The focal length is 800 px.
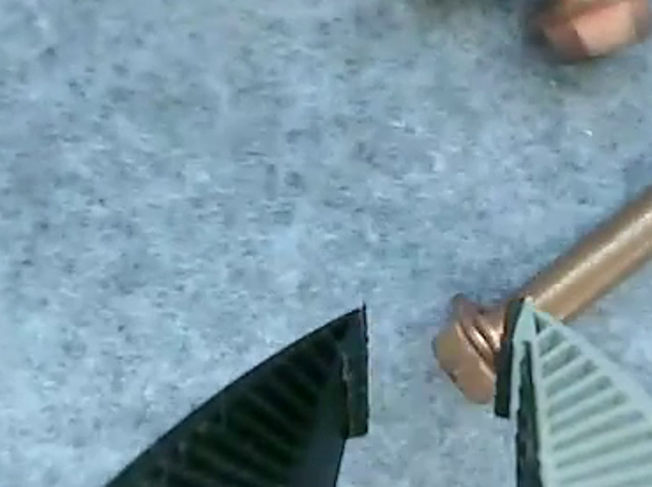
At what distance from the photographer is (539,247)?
13.3cm

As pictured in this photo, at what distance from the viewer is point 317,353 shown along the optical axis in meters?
0.12

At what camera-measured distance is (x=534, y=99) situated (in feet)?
0.41

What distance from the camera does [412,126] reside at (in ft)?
0.42

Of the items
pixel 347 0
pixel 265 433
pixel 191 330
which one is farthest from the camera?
pixel 191 330

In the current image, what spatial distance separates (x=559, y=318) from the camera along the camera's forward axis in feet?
0.43

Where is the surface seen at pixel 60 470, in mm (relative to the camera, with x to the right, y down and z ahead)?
(-48, 42, 156)

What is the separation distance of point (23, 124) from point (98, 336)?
3.8 centimetres

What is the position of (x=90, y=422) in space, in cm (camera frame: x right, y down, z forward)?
(-4.2, 3.2, 15.2)

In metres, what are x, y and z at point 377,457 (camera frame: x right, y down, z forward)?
(0.010, 0.040, 0.149)

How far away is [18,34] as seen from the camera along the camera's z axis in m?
0.13

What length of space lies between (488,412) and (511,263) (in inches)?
1.14

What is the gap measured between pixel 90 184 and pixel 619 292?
0.09m

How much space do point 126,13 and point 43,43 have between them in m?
0.01

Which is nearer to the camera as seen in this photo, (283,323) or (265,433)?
(265,433)

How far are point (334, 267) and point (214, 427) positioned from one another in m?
0.04

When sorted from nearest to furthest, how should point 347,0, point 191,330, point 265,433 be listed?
1. point 265,433
2. point 347,0
3. point 191,330

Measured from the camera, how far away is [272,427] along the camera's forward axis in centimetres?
10.2

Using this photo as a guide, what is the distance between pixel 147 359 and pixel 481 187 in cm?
6.6

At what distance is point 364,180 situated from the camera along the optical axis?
132mm

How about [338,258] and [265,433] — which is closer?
[265,433]

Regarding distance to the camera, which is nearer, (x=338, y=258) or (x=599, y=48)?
(x=599, y=48)

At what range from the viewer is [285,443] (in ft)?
0.33
